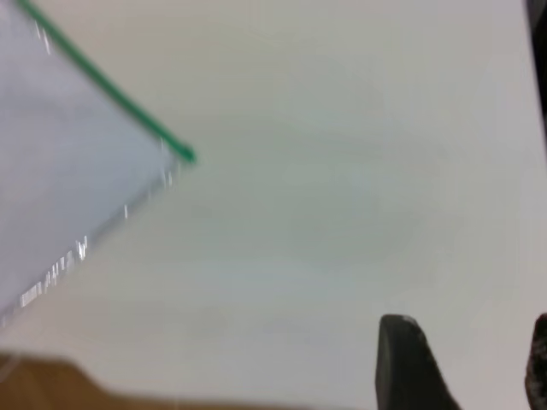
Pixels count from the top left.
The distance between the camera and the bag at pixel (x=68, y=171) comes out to 52.0 centimeters.
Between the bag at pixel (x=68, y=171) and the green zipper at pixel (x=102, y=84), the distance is 10.8 centimeters.
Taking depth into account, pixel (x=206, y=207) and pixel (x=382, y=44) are 28.5 centimeters apart.
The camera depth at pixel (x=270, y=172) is 53.1 centimeters.
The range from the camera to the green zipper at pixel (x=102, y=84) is 56.4 centimeters.
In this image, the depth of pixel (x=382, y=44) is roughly 60.4 centimeters.
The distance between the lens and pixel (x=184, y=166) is 52.9 centimeters.
